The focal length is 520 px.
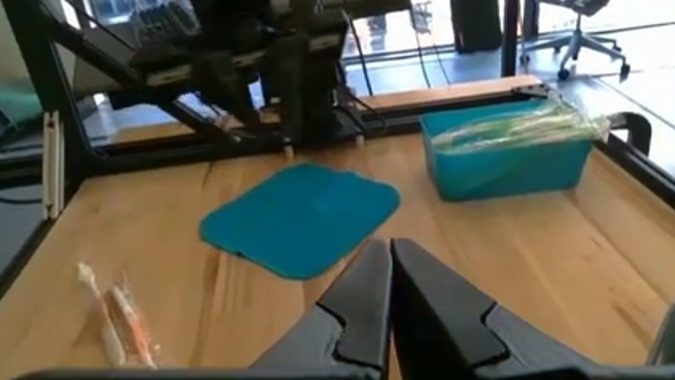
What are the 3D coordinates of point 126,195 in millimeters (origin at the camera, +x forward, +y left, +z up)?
(710, 286, -7)

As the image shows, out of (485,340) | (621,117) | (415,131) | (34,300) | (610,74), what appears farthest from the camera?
(610,74)

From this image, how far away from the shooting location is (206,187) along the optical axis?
705 mm

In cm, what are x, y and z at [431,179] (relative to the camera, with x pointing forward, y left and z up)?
(66.2, -12.1, 1.4)

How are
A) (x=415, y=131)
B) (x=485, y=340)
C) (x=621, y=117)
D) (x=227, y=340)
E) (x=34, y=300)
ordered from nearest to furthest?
1. (x=485, y=340)
2. (x=227, y=340)
3. (x=34, y=300)
4. (x=621, y=117)
5. (x=415, y=131)

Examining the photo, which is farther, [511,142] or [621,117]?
[621,117]

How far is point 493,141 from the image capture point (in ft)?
1.961

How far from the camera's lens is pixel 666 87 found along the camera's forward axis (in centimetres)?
301.3

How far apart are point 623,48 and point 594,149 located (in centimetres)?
343.8

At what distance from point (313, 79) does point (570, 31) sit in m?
3.347

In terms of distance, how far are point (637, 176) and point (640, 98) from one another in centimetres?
274.4

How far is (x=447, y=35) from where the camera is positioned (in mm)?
3702

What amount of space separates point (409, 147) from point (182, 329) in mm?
411

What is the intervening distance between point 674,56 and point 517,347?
159.45 inches

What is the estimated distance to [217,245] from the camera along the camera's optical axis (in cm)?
58.5

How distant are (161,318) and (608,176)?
53.1cm

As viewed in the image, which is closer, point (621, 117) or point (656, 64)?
point (621, 117)

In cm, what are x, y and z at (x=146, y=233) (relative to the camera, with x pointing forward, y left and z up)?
(62.2, 22.7, -5.2)

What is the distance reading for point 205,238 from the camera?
0.598 meters

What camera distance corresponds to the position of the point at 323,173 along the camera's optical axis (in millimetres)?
706

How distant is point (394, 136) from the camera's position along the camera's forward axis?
2.577 ft

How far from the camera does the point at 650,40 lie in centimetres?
361.2

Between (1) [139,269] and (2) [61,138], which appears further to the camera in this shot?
(2) [61,138]
